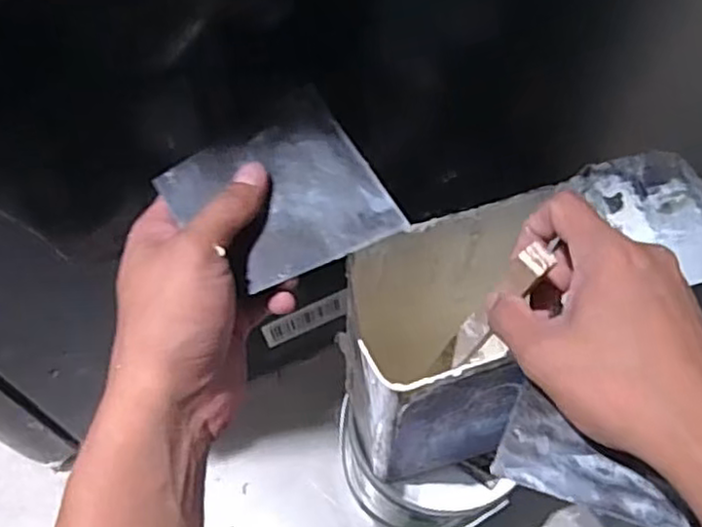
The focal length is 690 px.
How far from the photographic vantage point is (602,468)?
13.04 inches

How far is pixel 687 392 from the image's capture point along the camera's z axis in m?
0.293

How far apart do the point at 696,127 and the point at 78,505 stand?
1.872 feet

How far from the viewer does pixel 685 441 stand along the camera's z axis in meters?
0.286

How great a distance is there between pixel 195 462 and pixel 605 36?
51.9 centimetres

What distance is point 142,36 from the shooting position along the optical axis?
487 mm

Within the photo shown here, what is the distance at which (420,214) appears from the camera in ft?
2.162

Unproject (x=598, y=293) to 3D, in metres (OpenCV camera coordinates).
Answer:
(0.114, 0.014, 0.321)

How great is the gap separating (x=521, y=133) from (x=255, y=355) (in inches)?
16.18

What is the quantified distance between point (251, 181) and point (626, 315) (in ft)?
0.606

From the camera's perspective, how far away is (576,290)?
0.331 meters

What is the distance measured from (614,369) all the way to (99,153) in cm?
35.2

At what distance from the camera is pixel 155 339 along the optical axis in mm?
289

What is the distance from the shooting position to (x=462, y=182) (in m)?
0.667

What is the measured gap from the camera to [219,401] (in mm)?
307

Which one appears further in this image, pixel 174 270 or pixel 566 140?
pixel 566 140

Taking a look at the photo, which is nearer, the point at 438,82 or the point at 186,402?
the point at 186,402

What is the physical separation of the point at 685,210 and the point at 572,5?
273mm

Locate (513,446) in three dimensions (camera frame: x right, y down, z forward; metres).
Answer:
(0.076, 0.086, 0.325)

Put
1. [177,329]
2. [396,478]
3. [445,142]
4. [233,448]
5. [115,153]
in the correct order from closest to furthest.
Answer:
[177,329]
[115,153]
[396,478]
[445,142]
[233,448]

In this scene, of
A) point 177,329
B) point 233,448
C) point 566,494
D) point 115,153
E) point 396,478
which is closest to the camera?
point 177,329

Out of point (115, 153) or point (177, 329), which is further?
point (115, 153)

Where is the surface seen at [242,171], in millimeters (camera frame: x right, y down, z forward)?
(-54, -45, 343)
